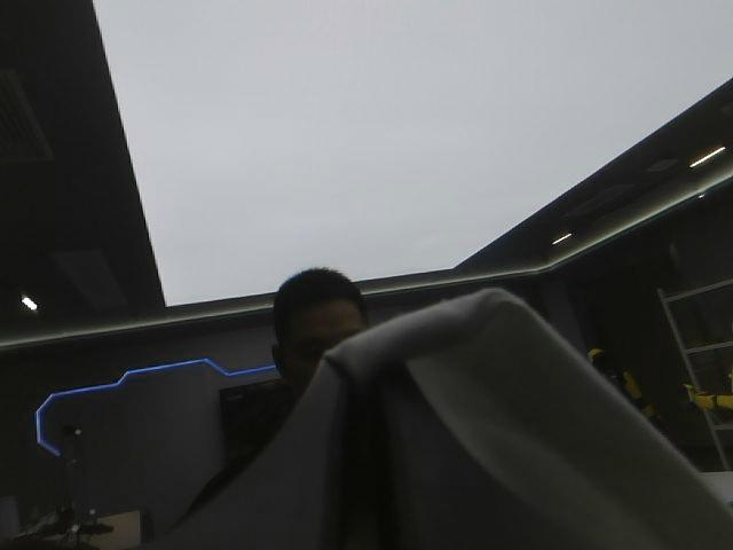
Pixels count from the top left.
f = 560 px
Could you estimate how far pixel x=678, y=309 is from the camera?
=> Pixel x=678, y=309 is at a depth of 3.85 m.
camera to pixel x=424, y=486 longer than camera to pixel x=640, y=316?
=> No
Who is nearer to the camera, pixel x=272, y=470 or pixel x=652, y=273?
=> Of pixel x=272, y=470 and pixel x=652, y=273, nearest the camera position is pixel x=272, y=470.
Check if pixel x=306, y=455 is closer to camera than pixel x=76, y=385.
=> Yes
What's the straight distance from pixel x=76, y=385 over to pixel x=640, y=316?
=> As the crow flies, pixel x=76, y=385 to pixel x=640, y=316 is 3.62 m.
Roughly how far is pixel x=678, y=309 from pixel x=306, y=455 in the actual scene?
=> Measured in 3D, the distance from pixel x=678, y=309 to pixel x=306, y=455 is 4.36 m.
